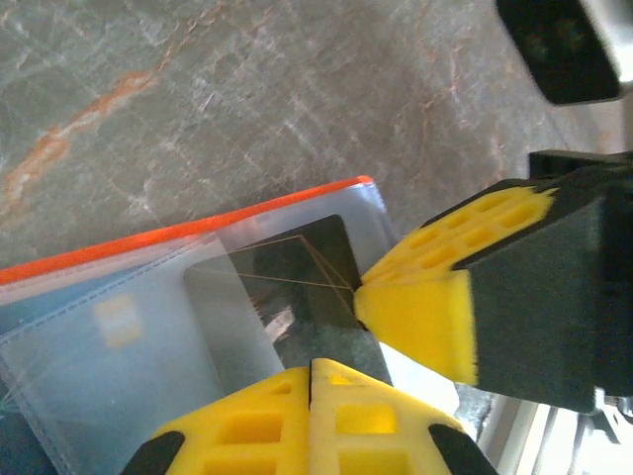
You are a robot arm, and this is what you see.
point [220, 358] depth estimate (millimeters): 99
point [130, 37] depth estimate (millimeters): 119
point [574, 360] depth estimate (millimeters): 100
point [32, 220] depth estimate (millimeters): 92
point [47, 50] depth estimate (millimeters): 103
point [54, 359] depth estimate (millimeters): 80
